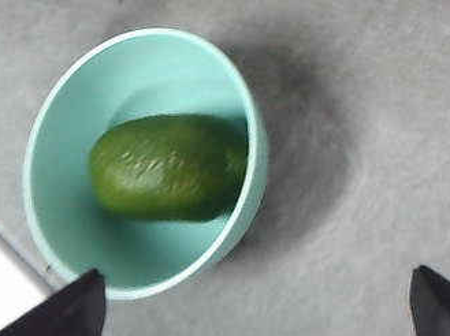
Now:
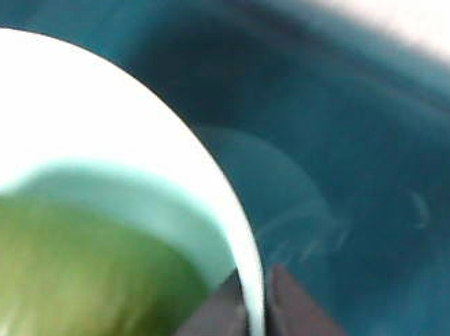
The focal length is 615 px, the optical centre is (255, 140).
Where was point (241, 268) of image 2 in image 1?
moved
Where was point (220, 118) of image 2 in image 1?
out of view
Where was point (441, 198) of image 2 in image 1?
out of view
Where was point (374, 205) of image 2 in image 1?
out of view
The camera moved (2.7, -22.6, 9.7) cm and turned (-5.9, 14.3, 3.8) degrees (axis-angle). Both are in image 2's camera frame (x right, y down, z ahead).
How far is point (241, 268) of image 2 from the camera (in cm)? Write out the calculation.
Match in image 1: it moved, so can't triangulate
Depth by eye ~ 10.8 cm
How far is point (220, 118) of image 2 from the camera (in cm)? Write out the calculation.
Match in image 1: out of view, so can't triangulate
Depth by eye ~ 20.4 cm
